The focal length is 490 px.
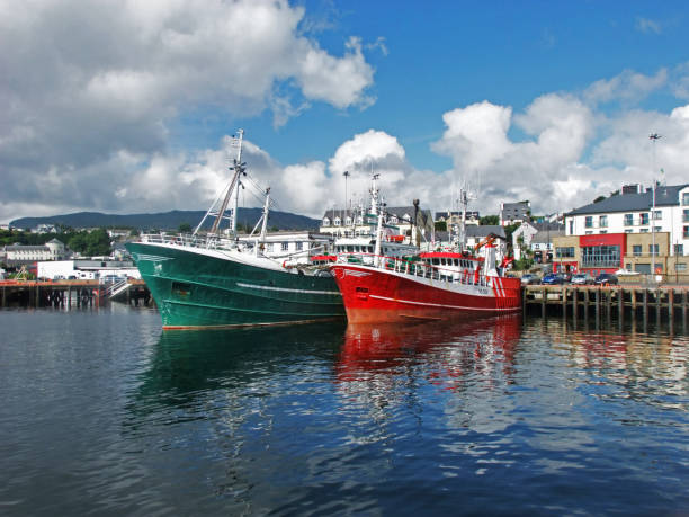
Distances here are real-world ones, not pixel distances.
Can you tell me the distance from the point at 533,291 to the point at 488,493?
43.4m

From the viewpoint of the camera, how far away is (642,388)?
16922 mm

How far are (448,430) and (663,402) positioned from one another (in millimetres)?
7561

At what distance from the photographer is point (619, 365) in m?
21.1

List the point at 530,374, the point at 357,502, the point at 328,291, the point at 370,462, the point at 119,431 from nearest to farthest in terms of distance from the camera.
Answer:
the point at 357,502
the point at 370,462
the point at 119,431
the point at 530,374
the point at 328,291

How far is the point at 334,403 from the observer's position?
48.9ft

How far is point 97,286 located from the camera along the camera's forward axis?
2867 inches

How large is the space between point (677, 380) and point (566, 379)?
13.3ft

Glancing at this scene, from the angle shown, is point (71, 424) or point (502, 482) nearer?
point (502, 482)

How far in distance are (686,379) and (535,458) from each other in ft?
37.6

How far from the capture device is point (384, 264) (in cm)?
3434

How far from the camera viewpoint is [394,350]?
79.7ft

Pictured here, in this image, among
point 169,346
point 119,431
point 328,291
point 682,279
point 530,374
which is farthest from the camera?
point 682,279

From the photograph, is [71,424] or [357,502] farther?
[71,424]

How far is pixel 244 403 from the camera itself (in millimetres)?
14945

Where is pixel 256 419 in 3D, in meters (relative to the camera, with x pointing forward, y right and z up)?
(13.37, -2.40, -4.37)

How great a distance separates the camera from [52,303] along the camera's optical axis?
222 feet

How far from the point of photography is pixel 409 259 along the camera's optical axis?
135ft

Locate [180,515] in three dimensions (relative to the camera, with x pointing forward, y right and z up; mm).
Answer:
(8344, -2775, -4349)

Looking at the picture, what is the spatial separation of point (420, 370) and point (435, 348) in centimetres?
540

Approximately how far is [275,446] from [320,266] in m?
27.1

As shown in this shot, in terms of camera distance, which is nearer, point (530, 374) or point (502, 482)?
point (502, 482)

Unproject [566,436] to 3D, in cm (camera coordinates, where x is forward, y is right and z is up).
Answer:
(1210, 546, -437)
